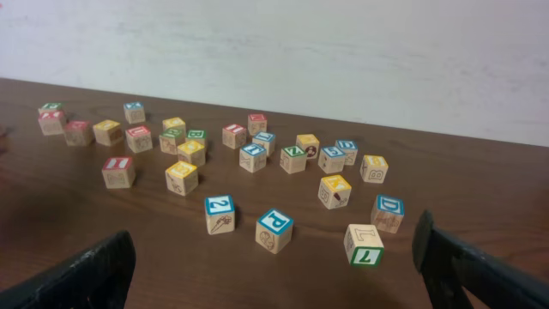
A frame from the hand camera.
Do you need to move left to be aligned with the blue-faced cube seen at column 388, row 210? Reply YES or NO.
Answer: NO
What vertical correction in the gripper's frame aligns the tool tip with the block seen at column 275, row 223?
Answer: The up/down move of the end effector in its own frame that lines it up with the block seen at column 275, row 223 is 0.118 meters down.
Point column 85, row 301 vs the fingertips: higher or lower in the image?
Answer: In the image, point column 85, row 301 appears lower than the fingertips.
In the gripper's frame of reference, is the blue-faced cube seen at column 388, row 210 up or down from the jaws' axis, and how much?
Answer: The up/down offset of the blue-faced cube seen at column 388, row 210 from the tool axis, in the gripper frame, is 0.125 meters down.
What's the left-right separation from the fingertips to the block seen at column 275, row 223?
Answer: Close to 0.003 meters to the right.
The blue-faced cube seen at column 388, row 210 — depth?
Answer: The camera is 0.325 meters from the blue-faced cube seen at column 388, row 210.
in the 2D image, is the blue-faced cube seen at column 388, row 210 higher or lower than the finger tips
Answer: The blue-faced cube seen at column 388, row 210 is higher in the 2D image.
